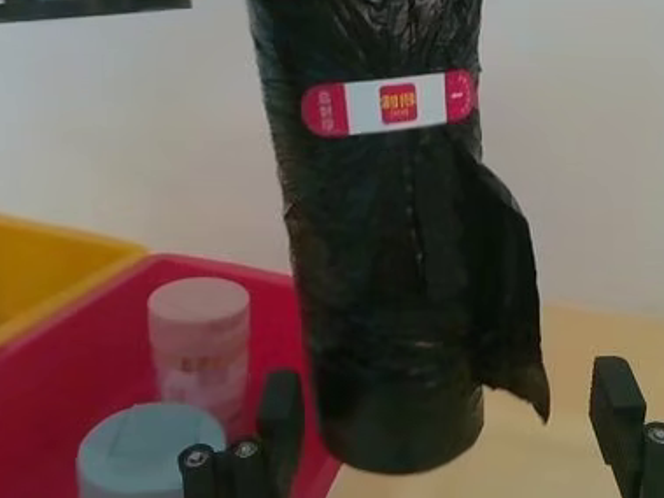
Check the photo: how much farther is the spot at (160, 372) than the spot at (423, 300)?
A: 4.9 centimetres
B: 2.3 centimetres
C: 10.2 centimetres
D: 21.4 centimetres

D

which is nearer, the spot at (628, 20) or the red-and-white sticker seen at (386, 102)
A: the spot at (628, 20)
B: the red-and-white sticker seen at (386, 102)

B

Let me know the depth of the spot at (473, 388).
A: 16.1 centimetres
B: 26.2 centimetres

A

